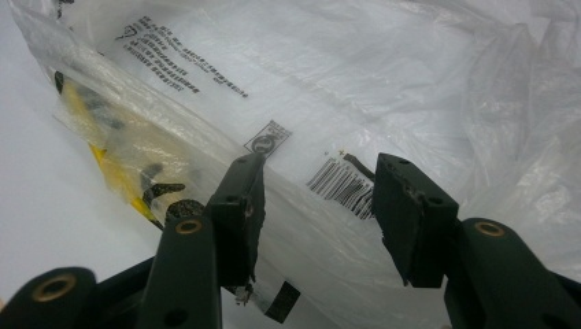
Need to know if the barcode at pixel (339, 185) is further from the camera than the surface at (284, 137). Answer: No.
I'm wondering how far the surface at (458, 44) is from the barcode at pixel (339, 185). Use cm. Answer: 14.6 centimeters.
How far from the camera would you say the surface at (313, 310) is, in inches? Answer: 3.8 inches.
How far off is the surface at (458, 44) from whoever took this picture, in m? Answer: 0.202 meters.
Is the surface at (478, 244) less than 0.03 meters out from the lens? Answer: No.
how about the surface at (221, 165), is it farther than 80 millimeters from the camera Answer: Yes.
